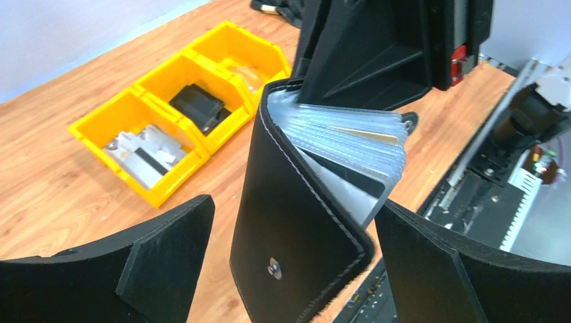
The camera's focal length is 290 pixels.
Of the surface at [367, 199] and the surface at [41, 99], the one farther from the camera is the surface at [41, 99].
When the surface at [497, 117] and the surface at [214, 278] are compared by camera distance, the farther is the surface at [497, 117].
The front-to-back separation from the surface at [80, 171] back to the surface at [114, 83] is 0.104 m.
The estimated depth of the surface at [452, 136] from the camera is 0.569 m.
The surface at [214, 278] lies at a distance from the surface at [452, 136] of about 0.505 m.
